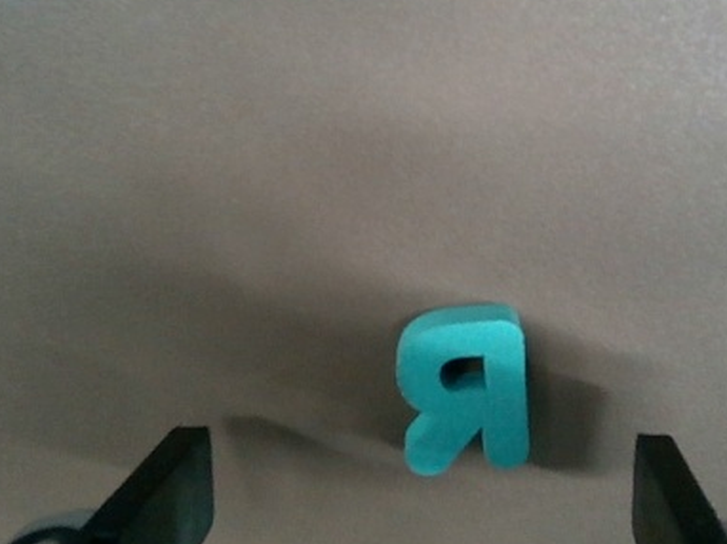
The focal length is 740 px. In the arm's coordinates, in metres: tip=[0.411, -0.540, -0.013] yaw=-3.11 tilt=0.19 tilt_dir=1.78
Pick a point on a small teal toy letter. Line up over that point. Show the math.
Small teal toy letter: at (461, 364)
Going straight down, the gripper lands at: (424, 471)
Gap right in the image ~ 0.009 m
Gap up in the image ~ 0.032 m
Image right, in the arm's axes = (cos(yaw), sin(yaw)) = (cos(-3.11), sin(-3.11)) = (-1.000, -0.032)
Image up, in the arm's axes = (-sin(yaw), cos(yaw)) = (0.032, -1.000)
Move = gap right * image right + gap up * image up = 0.009 * (-1.000, -0.032) + 0.032 * (0.032, -1.000) = (-0.008, -0.032) m
Goal = tip + move = (0.411, -0.540) + (-0.008, -0.032) = (0.403, -0.572) m
Length of the move = sqrt((-0.008)**2 + (-0.032)**2) = 0.033 m
Lined up to begin with (within 0.02 m)? 0.033 >= 0.02, so no
